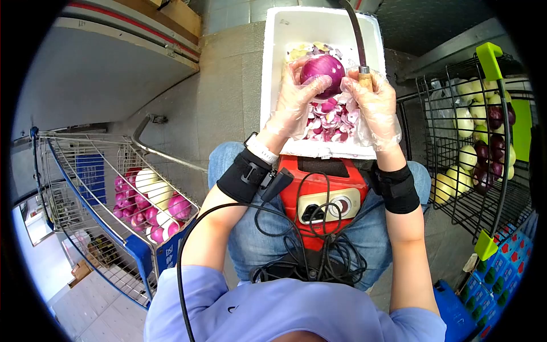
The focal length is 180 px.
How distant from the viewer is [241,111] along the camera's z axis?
35.07 inches

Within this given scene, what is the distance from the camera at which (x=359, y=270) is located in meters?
0.280

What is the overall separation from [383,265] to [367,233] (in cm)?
10.6

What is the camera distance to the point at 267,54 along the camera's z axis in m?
0.530

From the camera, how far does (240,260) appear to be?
39.1 centimetres

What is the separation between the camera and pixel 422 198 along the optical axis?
0.912 ft

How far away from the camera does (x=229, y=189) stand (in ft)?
0.983

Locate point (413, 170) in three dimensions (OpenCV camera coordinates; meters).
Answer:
(0.297, 0.007, 0.294)

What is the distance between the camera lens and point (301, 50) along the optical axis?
29.61 inches

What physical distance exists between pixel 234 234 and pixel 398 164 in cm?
35.9

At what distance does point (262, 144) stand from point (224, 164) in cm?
11.3

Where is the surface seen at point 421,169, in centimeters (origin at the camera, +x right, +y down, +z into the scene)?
(31.8, 0.4, 28.9)

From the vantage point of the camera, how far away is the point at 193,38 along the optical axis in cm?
80.2

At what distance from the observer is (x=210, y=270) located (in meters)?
0.217

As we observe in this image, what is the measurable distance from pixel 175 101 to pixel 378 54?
1167mm

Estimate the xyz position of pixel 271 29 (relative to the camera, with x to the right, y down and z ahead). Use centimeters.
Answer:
(-2.2, -52.2, 50.9)
